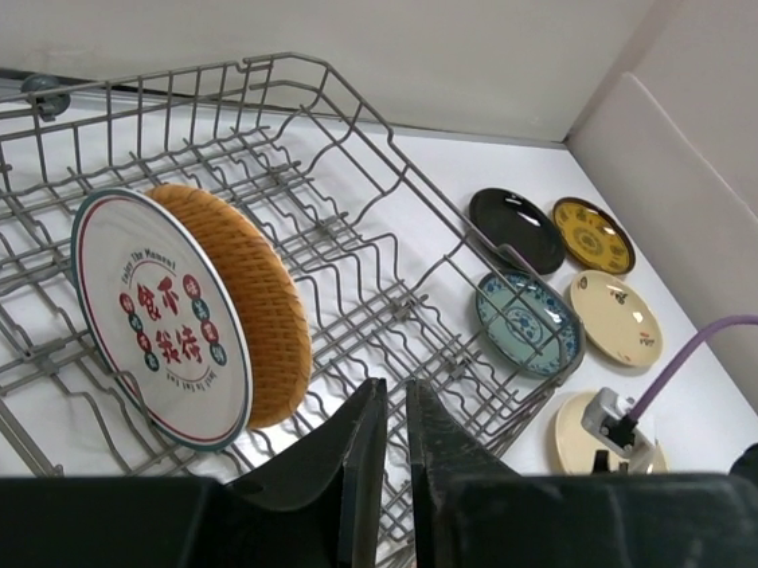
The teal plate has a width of 14.2 cm.
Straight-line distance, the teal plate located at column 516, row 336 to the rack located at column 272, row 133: 37.0 cm.
